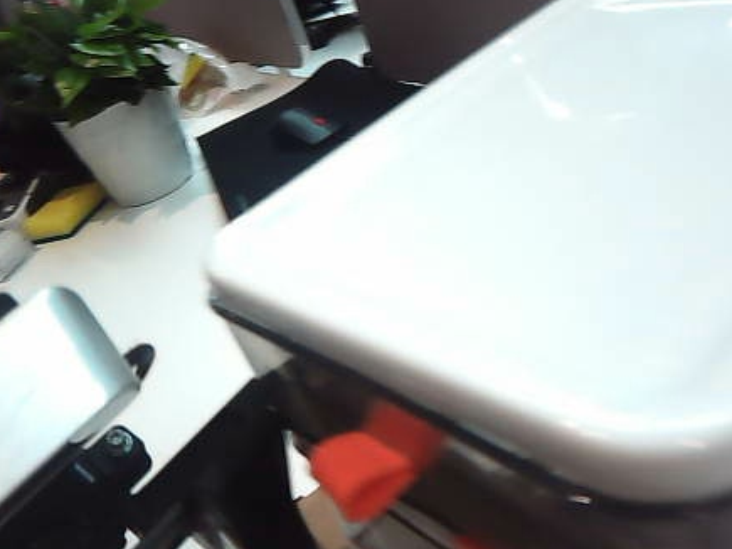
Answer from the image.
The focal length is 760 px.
From the look of it, point column 61, row 154 is 106 cm from the camera.
Compared with point column 490, row 342, point column 313, row 181 is farther from the lens by 7 cm.
Comparing point column 626, row 303 with point column 458, row 533, the nearer to the camera is point column 626, row 303.
A straight line from point column 490, row 342 to point column 313, row 181 would be 9 cm long.
Seen from the camera, point column 551, row 216 lies at a depth of 15 cm.
Point column 394, row 458 lies at roughly 14 cm from the camera.
The 3D distance between point column 626, row 303 and point column 458, row 533 comes to 6 cm.
